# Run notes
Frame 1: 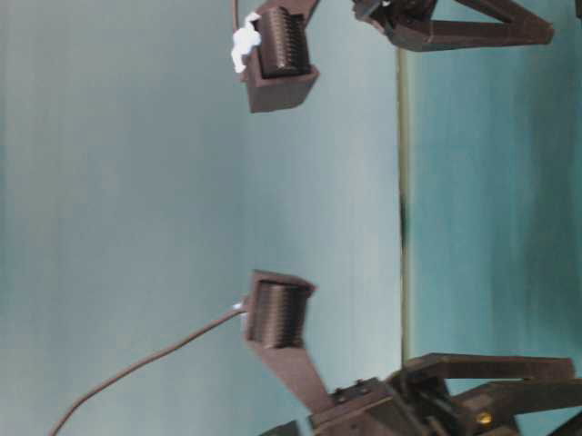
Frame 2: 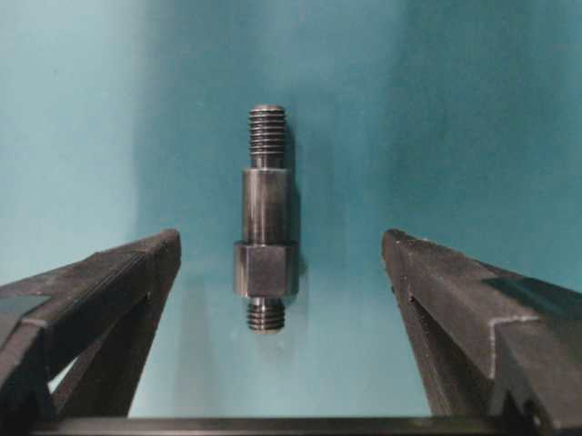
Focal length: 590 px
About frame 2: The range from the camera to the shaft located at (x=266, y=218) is 0.168 metres.
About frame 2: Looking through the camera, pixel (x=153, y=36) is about 0.177 metres away.
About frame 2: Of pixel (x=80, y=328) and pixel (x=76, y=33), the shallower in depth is pixel (x=80, y=328).
